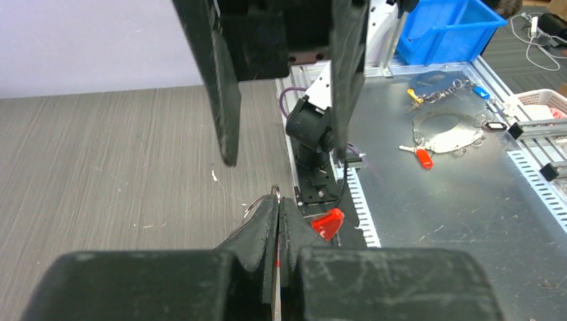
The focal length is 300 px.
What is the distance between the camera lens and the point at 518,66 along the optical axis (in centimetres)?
229.6

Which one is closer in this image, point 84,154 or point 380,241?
point 380,241

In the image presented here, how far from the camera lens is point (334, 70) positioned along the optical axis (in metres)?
0.16

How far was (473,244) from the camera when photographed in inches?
20.26

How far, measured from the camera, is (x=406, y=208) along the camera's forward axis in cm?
55.5

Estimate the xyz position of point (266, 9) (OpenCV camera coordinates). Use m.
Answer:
(-0.010, -0.092, 0.184)

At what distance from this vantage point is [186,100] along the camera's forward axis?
2.377ft

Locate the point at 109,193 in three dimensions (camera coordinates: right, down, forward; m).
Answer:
(-0.328, 0.063, 0.563)

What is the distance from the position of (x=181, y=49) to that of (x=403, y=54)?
0.58m

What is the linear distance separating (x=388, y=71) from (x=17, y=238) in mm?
878

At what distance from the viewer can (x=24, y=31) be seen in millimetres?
633

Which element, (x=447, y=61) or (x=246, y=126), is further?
(x=447, y=61)

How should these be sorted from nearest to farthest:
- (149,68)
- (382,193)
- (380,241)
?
(380,241)
(382,193)
(149,68)

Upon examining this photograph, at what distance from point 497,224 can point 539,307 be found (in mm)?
137

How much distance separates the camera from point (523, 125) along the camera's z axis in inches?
25.99

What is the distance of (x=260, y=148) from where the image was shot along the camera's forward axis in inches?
25.20

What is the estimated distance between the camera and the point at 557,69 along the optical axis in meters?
2.28

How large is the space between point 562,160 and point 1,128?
1.21 m

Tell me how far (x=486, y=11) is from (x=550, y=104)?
1022mm

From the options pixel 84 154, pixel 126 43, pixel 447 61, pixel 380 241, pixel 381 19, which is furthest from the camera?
pixel 447 61

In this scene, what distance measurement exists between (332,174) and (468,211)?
0.848 feet

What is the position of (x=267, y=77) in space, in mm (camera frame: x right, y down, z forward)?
(-11, -60, 219)

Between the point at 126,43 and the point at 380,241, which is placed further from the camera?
the point at 126,43
